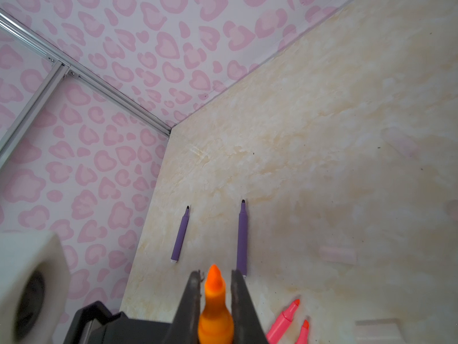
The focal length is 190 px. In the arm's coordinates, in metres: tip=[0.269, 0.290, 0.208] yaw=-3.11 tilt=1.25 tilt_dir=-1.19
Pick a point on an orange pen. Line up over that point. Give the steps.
Orange pen: at (215, 312)
Going straight down, the gripper lands at: (211, 282)
Error right in the image ~ 0.019 m
Error up in the image ~ -0.013 m
Image right, in the arm's axes = (cos(yaw), sin(yaw)) = (cos(-3.11), sin(-3.11)) = (-1.000, -0.032)
Image up, in the arm's axes = (-sin(yaw), cos(yaw)) = (0.032, -1.000)
Move = error right * image right + error up * image up = 0.019 * (-1.000, -0.032) + (-0.013) * (0.032, -1.000) = (-0.019, 0.012) m
Goal = tip + move = (0.269, 0.290) + (-0.019, 0.012) = (0.250, 0.302) m
Length of the move = sqrt((-0.019)**2 + 0.012**2) = 0.022 m
Lined up to begin with (within 0.02 m)? 0.022 >= 0.02, so no
